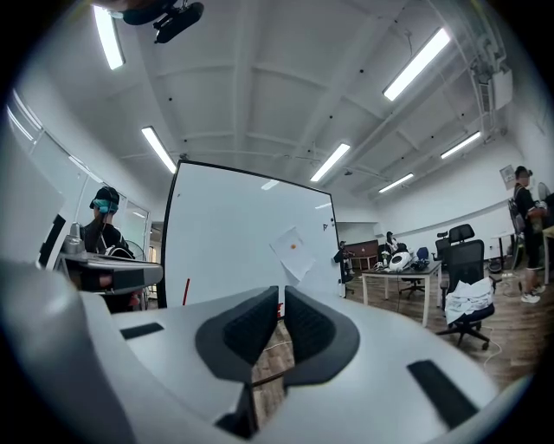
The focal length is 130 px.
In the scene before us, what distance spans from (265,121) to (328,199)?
2500mm

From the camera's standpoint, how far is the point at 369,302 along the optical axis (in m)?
2.45

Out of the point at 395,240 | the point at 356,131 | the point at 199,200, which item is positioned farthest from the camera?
the point at 395,240

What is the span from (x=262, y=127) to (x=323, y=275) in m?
3.15

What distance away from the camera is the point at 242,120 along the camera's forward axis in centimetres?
233.5

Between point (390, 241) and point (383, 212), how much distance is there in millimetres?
1317

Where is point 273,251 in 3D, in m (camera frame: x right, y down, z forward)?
(-0.031, 0.179, 0.772)

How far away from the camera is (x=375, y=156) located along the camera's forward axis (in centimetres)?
310.7

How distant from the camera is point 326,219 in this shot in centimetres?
109.8

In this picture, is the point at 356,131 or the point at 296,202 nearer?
the point at 296,202

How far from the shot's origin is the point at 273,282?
72.3 centimetres

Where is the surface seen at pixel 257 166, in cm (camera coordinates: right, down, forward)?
(-65.6, -171.5, 392.1)

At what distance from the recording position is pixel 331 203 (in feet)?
3.94

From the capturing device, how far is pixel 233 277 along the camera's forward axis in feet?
2.04

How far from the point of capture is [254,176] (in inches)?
32.85

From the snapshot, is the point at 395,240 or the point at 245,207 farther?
the point at 395,240

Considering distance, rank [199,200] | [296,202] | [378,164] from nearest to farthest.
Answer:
[199,200] < [296,202] < [378,164]

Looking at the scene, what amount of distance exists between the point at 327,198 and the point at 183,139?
11.755ft

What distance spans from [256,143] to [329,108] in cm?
190.3

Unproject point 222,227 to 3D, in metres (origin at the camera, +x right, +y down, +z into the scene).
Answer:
(-0.297, 0.033, 0.657)

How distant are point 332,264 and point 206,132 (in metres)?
3.56

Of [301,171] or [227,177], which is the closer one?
[227,177]

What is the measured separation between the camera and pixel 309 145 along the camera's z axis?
3.06 meters
